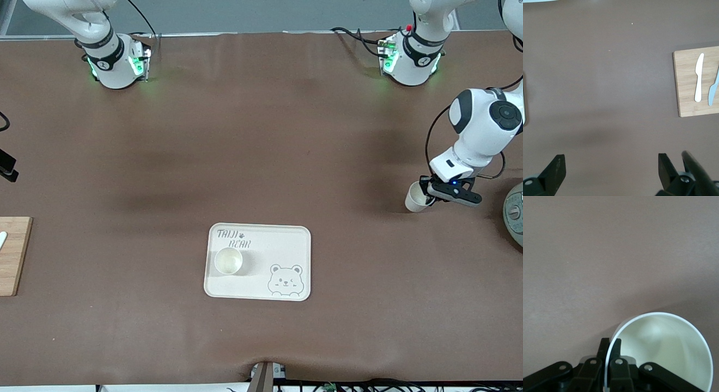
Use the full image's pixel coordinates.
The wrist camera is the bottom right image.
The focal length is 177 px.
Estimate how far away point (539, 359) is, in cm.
21.9
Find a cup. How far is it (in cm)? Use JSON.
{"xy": [666, 352], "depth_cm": 19.1}
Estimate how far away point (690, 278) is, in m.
0.222
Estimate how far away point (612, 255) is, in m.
0.227
